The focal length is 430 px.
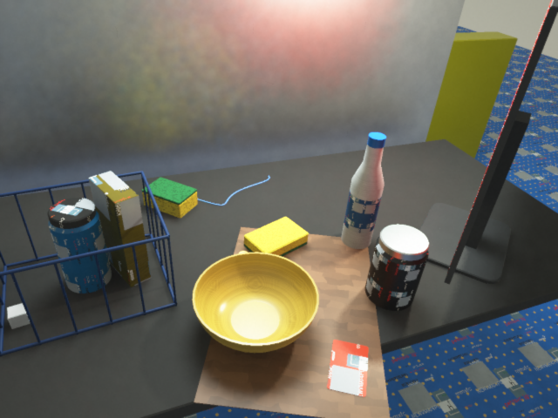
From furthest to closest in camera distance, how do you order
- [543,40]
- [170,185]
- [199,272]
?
[170,185] → [199,272] → [543,40]

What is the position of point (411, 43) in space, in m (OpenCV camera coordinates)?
(0.368, -0.459, 1.190)

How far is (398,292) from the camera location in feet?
2.267

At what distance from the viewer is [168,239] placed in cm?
62.5

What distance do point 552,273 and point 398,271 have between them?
1.243 feet

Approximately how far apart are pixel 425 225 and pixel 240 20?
24.51 inches

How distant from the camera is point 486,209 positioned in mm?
812

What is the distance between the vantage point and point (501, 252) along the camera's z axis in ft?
2.809

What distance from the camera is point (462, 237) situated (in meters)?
0.570

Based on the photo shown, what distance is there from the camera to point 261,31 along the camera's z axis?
102.2cm

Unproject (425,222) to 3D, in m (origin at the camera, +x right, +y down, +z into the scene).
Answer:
(0.315, 0.029, 0.927)

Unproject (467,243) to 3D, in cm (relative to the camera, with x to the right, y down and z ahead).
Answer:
(37.9, 6.9, 86.4)

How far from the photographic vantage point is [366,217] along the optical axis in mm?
808

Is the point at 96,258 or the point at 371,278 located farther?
the point at 371,278

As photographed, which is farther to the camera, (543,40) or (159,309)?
(159,309)

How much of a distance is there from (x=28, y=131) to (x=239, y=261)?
0.603 m

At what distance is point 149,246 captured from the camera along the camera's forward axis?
823mm

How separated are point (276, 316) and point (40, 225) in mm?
516

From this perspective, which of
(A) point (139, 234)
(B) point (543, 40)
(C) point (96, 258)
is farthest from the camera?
(A) point (139, 234)

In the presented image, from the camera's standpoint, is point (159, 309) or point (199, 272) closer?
point (159, 309)

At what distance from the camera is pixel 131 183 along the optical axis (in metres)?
1.003

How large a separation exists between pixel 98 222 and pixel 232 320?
0.260 m

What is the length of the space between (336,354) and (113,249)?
35.7cm
